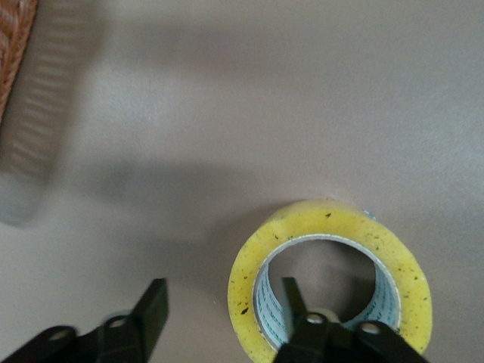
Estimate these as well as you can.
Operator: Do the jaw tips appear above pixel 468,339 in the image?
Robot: yes
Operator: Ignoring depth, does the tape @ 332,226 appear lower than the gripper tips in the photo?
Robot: no
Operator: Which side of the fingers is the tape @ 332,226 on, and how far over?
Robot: 59mm right
